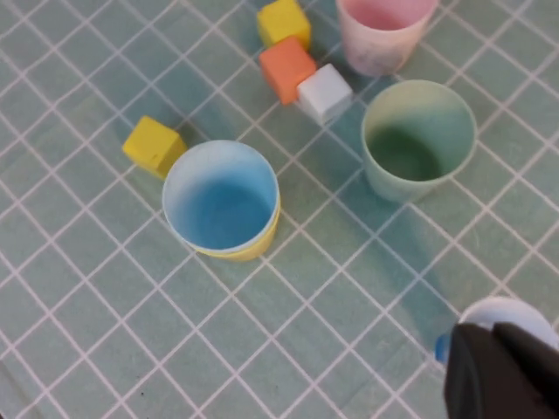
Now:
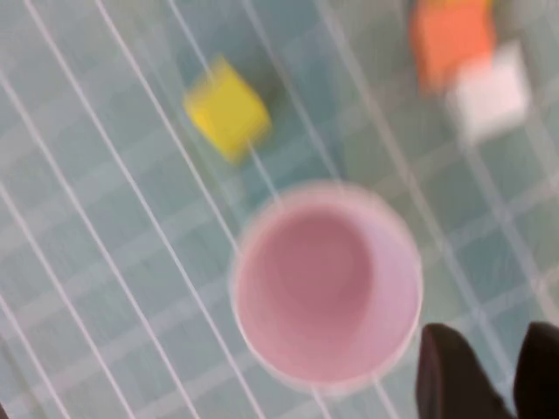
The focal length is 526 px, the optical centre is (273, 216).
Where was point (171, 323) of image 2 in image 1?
[137, 321]
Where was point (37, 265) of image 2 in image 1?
[20, 305]
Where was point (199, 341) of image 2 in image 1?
[163, 329]
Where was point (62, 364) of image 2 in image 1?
[52, 383]
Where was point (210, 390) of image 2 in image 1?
[180, 369]
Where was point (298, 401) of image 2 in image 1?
[255, 356]
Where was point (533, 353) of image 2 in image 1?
on the gripper
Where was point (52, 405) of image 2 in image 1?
out of view
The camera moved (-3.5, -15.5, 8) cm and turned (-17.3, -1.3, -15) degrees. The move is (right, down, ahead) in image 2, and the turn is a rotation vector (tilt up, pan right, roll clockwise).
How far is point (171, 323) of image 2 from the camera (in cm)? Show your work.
In image 1: (137, 321)
Lens distortion: small
Corrected for the turn = (137, 321) rotated by (17.3, 1.3, 15) degrees = (149, 125)
Parallax in y = 125 - 323 = -198 px
Pixels from centre = 125 - 216 = -91 px
Depth = (focal length * move down - pixels from centre * move ahead) / parallax = (526 * (-15.5) - (-91) * 8) / (-198) = (-8153 - (-728)) / (-198) = -7425 / (-198) = 37.5 cm
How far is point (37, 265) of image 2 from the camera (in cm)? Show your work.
In image 1: (20, 305)
Lens distortion: small
Corrected for the turn = (20, 305) rotated by (17.3, 1.3, 15) degrees = (38, 79)
Parallax in y = 79 - 265 = -186 px
Pixels from centre = 79 - 216 = -137 px
Depth = (focal length * move down - pixels from centre * move ahead) / parallax = (526 * (-15.5) - (-137) * 8) / (-186) = (-8153 - (-1096)) / (-186) = -7057 / (-186) = 37.9 cm
